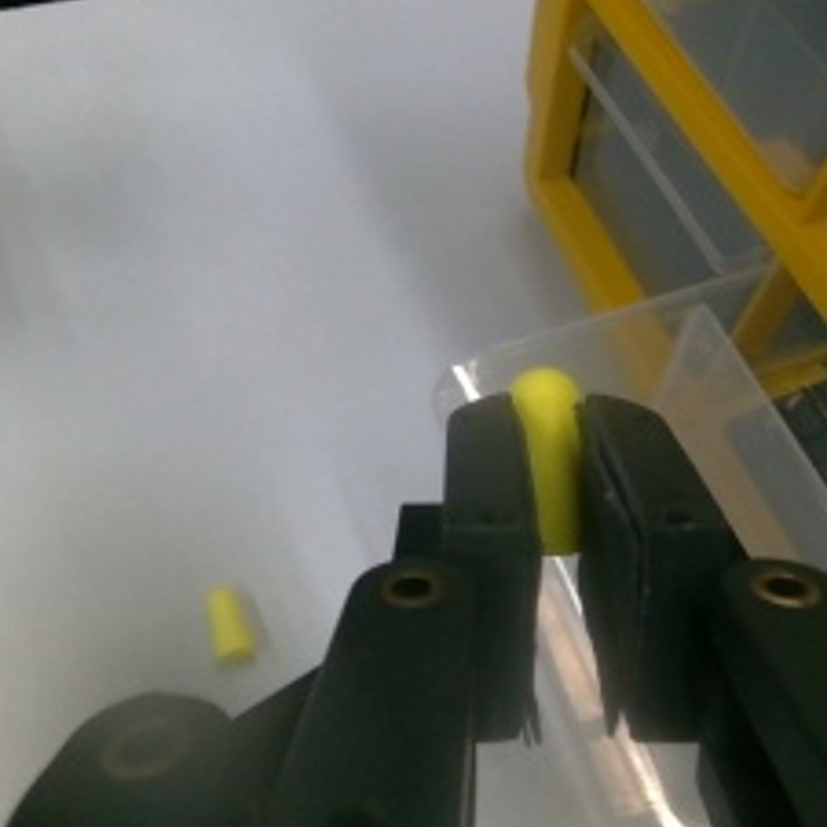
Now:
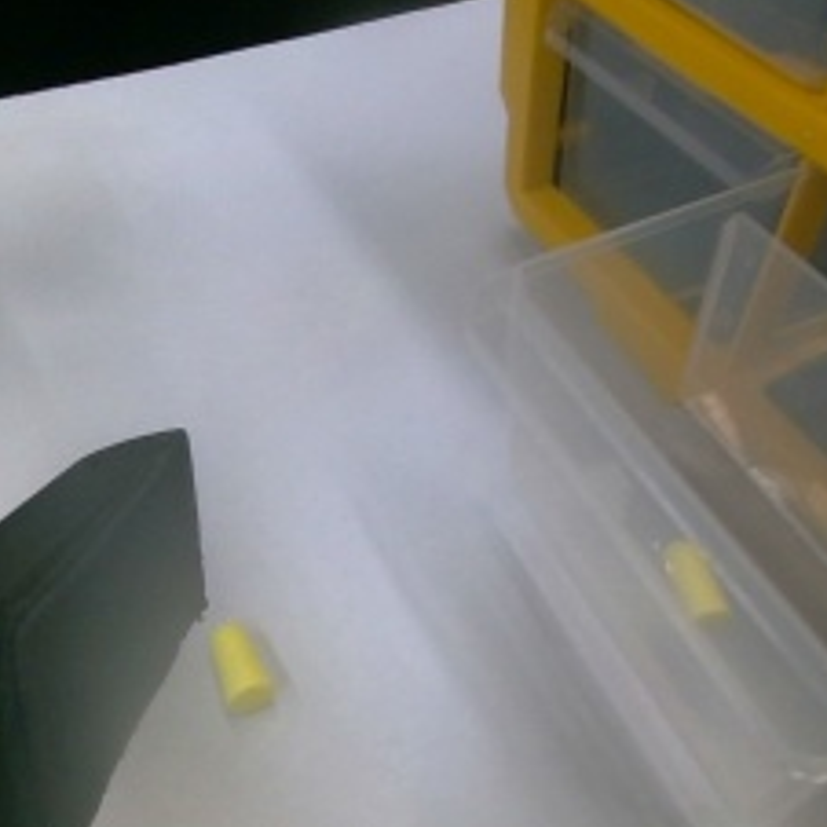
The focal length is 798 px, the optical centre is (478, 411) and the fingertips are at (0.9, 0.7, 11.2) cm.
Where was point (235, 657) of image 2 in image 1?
[224, 617]
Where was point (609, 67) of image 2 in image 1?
[622, 105]
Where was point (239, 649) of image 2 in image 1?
[228, 610]
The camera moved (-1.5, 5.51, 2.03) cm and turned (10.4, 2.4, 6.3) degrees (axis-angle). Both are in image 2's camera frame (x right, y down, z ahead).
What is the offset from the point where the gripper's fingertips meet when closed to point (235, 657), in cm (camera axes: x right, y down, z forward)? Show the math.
Same point in image 1: (224, 617)
Lens distortion: small
Without the rotation = (224, 617) rotated by (-10.4, -2.4, -6.3) degrees = (202, 817)
Shift in y = 817 - 657 = 160 px
Pixels from centre = 817 - 411 = 406 px
Depth = (focal length · move down - pixels from centre · move ahead) / shift = (798 · 5.51 - 406 · 2.03) / 160 = (4396.98 - 824.18) / 160 = 3572.8 / 160 = 22.3 cm
Right of the camera = (x - centre x) · depth / focal length = (235 - 478) · 22.3 / 798 = -6.8 cm
Down from the camera = (y - centre y) · depth / focal length = (657 - 411) · 22.3 / 798 = 6.9 cm
From the fingertips = (right, down, depth) - fingertips = (-6.8, 6.9, 22.3) - (0.9, 0.7, 11.2) = (-7.7, 6.2, 11.1) cm
Between the fingers? no
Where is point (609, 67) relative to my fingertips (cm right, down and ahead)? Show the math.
Same point in image 1: (622, 105)
Lens distortion: small
Without the rotation = (622, 105) rotated by (-10.4, -2.4, -6.3) degrees = (557, 252)
Shift in y = 252 - 67 = 185 px
Pixels from centre = 252 - 411 = -159 px
Depth = (focal length · move down - pixels from centre · move ahead) / shift = (798 · 5.51 - (-159) · 2.03) / 185 = (4396.98 - (-322.77)) / 185 = 4719.75 / 185 = 25.5 cm
Right of the camera = (x - centre x) · depth / focal length = (609 - 478) · 25.5 / 798 = 4.2 cm
Down from the camera = (y - centre y) · depth / focal length = (67 - 411) · 25.5 / 798 = -11.0 cm
From the fingertips = (right, down, depth) - fingertips = (4.2, -11.0, 25.5) - (0.9, 0.7, 11.2) = (3.3, -11.7, 14.3) cm
Between the fingers? no
